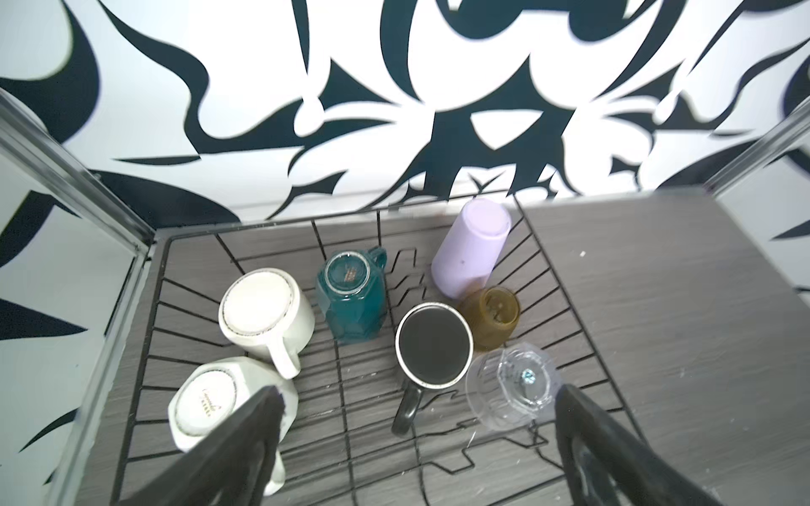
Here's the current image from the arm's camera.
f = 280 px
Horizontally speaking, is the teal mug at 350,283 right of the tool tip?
no
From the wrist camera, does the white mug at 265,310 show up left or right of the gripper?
left
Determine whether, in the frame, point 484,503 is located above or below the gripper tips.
below
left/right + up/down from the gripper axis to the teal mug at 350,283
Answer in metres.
left by 0.063 metres / down by 0.075 metres
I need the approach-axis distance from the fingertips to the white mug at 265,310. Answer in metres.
0.171 metres
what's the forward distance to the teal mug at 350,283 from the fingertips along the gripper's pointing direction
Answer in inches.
6.9 inches
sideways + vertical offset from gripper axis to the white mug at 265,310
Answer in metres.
left by 0.153 metres / down by 0.102 metres
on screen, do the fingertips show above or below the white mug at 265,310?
below
